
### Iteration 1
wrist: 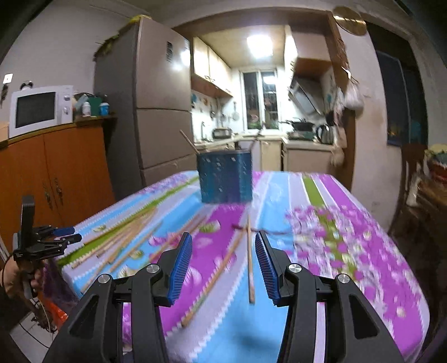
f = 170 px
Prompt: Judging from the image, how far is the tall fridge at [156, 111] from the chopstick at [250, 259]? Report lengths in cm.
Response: About 98.4 centimetres.

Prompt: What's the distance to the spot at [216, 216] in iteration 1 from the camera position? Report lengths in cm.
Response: About 39.8 centimetres.


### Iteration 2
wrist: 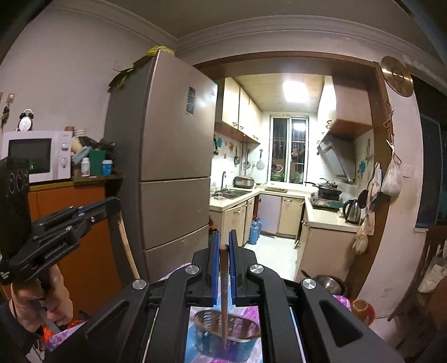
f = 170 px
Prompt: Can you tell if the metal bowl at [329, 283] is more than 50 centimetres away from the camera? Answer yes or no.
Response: Yes.


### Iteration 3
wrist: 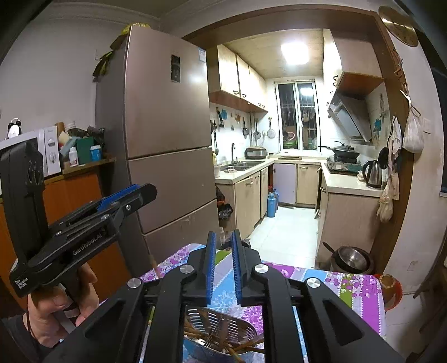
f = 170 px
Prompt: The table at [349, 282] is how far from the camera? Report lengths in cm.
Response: About 36.9 centimetres.

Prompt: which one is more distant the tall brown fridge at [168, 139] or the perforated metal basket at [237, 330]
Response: The tall brown fridge.

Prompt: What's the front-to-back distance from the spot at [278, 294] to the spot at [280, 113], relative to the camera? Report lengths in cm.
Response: About 283.3 centimetres.


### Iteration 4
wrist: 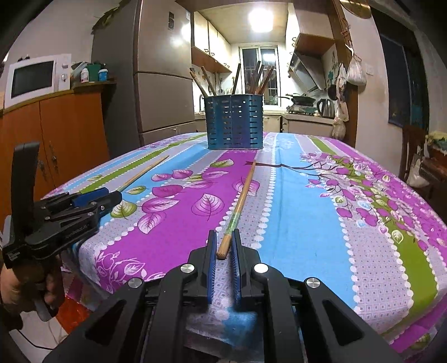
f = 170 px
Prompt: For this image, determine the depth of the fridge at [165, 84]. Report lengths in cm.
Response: About 87.3 centimetres.

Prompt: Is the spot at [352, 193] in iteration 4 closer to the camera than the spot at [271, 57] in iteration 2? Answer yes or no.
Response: Yes.


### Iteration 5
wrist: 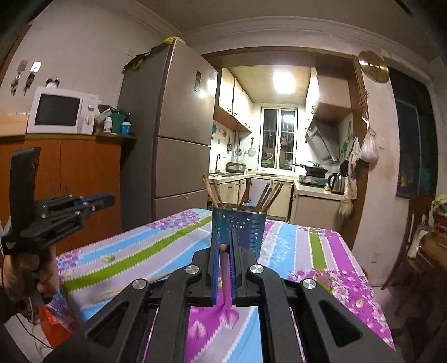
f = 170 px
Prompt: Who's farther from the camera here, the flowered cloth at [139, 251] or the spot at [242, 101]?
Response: The spot at [242, 101].

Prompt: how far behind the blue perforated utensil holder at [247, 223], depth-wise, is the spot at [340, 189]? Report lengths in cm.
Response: About 98.5 centimetres.

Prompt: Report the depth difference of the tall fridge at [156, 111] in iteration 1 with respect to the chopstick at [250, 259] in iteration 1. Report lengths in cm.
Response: About 66.5 centimetres.

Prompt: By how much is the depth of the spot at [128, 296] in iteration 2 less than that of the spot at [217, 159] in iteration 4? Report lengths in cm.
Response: 29.5 centimetres.

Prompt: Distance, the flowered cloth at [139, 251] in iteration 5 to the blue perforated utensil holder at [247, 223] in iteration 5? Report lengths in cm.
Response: About 31.3 centimetres.

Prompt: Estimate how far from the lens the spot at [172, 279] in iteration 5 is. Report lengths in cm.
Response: About 7.4 centimetres.

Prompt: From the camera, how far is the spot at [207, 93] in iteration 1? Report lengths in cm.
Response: About 271.1 centimetres.

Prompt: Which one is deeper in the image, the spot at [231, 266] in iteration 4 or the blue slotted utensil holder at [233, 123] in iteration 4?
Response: The blue slotted utensil holder at [233, 123] in iteration 4.

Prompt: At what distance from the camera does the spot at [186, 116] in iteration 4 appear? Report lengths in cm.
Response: About 114.7 centimetres.

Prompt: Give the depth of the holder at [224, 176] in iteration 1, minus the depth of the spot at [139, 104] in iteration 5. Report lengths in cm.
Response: -51.0 centimetres.

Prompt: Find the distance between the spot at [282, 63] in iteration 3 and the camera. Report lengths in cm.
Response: About 197.1 centimetres.

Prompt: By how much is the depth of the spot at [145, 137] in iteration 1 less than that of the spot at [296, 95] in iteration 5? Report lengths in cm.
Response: 168.4 centimetres.

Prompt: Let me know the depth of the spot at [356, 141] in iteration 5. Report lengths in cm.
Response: About 108.6 centimetres.

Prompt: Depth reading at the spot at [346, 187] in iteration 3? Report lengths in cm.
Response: About 103.6 centimetres.

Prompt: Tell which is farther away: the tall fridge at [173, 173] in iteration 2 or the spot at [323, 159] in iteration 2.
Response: The spot at [323, 159] in iteration 2.

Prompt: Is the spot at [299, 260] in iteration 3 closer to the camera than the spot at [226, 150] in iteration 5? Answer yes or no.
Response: Yes.

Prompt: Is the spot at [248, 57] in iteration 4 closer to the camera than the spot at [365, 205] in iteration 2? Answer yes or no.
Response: No.

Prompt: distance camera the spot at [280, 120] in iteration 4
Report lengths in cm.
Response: About 260.4 centimetres.

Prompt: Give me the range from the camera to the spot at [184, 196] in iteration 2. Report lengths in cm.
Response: About 98.1 centimetres.

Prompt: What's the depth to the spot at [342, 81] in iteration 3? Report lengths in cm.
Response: About 95.5 centimetres.

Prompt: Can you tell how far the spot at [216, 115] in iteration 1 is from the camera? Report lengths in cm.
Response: About 325.5 centimetres.

